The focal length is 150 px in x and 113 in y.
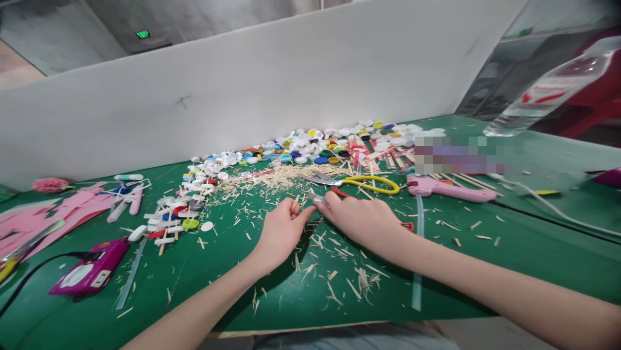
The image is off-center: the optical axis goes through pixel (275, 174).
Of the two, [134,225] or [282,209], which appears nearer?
[282,209]

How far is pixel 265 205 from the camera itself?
13.78 inches

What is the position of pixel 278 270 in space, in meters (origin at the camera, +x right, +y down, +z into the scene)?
(0.005, 0.193, 0.232)

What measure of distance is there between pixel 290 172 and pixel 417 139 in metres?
0.61

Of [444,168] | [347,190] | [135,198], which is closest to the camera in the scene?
[347,190]

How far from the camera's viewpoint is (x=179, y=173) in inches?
22.93

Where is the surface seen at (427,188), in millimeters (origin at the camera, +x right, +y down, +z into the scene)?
(285, 35, 285)

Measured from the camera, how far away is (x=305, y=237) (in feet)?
0.88

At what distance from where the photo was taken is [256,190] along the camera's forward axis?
1.322 feet

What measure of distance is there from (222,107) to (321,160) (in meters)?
0.45

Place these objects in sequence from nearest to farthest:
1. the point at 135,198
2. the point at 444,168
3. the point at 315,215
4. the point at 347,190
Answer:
1. the point at 315,215
2. the point at 347,190
3. the point at 135,198
4. the point at 444,168

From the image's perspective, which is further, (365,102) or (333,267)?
(365,102)

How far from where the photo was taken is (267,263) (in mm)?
195

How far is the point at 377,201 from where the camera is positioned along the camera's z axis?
224mm

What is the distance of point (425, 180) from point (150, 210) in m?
0.66

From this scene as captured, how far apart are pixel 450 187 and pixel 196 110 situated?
76.8cm

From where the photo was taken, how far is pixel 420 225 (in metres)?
0.24

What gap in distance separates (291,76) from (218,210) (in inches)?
25.04

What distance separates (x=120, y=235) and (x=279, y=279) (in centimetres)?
39.6

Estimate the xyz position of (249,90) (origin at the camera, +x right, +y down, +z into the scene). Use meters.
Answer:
(-0.093, -0.402, 0.549)

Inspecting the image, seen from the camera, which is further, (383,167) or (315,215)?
(383,167)

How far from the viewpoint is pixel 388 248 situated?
0.604 ft

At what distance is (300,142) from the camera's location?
50.7 centimetres
